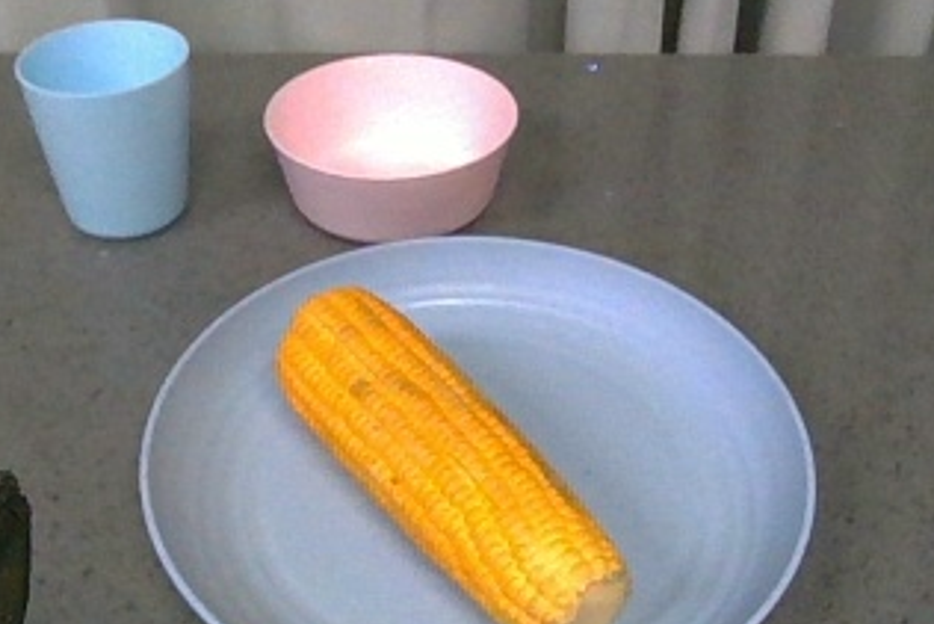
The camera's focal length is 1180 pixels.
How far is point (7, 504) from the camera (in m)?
0.09
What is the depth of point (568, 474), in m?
0.41
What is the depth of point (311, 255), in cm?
54.0
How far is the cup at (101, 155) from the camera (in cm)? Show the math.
Physical size ≈ 10.1 cm
Opposite edges: (101, 22), (101, 235)
Size in pixels = 235 - 22 = 213 px
Distance from the camera = focal length * physical size / size in pixels = 1180 * 10.1 / 213 = 56.0 cm
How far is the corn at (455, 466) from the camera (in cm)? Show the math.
Physical size ≈ 4.7 cm
Opposite edges: (398, 520), (506, 420)
Size in pixels = sqrt((506 - 398)^2 + (520 - 420)^2) = 147 px
Distance from the camera = focal length * physical size / size in pixels = 1180 * 4.7 / 147 = 37.7 cm
